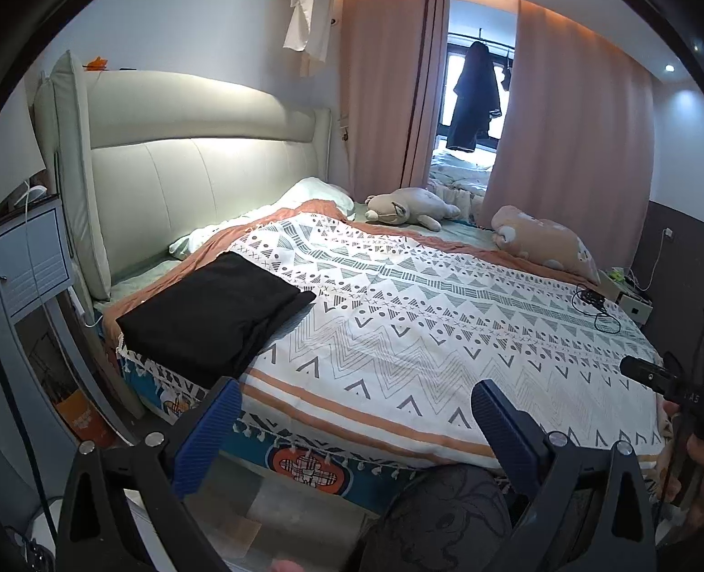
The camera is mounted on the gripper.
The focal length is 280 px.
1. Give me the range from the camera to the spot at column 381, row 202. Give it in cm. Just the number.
137
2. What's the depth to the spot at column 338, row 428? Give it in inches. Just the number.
13
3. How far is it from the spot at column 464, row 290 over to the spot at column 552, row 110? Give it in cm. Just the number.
154
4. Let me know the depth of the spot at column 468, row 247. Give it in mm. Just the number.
1243
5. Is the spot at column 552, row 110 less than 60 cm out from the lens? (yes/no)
No
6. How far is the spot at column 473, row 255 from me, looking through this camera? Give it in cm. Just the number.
107
